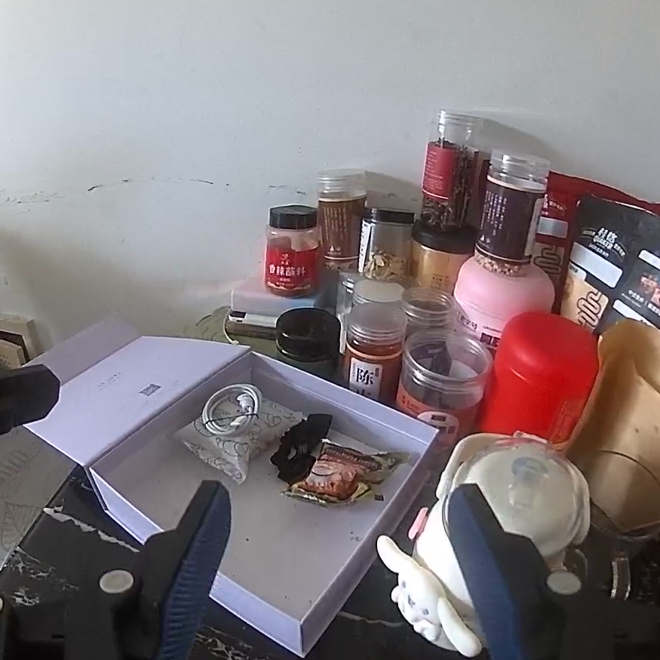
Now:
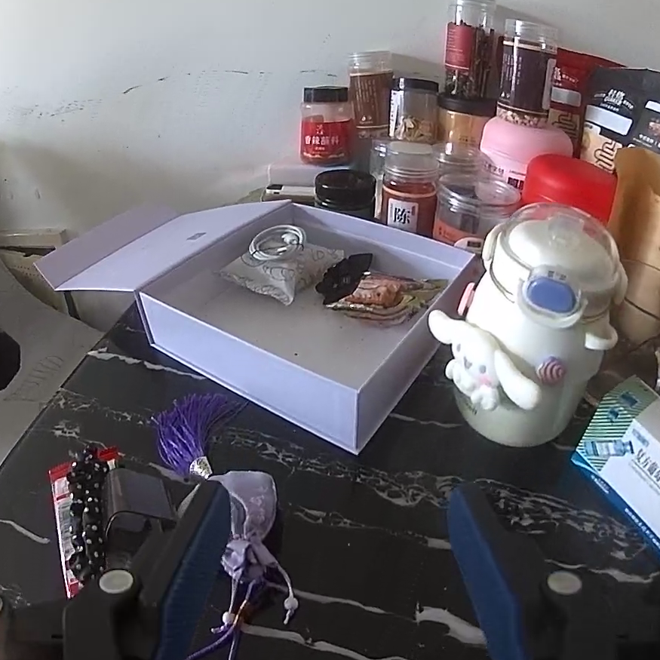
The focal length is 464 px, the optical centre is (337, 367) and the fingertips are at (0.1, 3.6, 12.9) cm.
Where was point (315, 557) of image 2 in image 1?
out of view
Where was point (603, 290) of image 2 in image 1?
[558, 550]
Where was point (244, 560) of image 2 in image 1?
out of view
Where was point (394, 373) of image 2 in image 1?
[341, 586]
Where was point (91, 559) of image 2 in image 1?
out of view
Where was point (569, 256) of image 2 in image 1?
[526, 518]
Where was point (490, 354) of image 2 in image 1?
[434, 601]
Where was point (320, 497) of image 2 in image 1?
out of view
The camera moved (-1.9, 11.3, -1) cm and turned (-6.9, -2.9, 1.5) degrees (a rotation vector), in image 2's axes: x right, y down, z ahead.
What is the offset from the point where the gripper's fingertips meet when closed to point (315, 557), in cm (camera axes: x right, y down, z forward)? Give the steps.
In image 1: out of view, so can't triangulate
Depth ~ 26.6 cm
Right of the camera ~ -1.3 cm
Down from the camera ~ 11.6 cm
From the fingertips = (right, down, depth) - fingertips = (-1.3, 11.6, 26.6) - (0.1, 3.6, 12.9) = (-1.4, 8.0, 13.7) cm
If I closed now, would that point be between the fingertips? no
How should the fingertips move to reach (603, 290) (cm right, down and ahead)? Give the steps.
In image 1: (558, 550)
Lens distortion: too large to triangulate
Depth ~ 23.1 cm
Right of the camera ~ 15.1 cm
Down from the camera ~ -4.4 cm
From the fingertips = (right, down, depth) - fingertips = (15.1, -4.4, 23.1) - (0.1, 3.6, 12.9) = (15.0, -8.0, 10.2) cm
If I closed now, would that point be between the fingertips? no
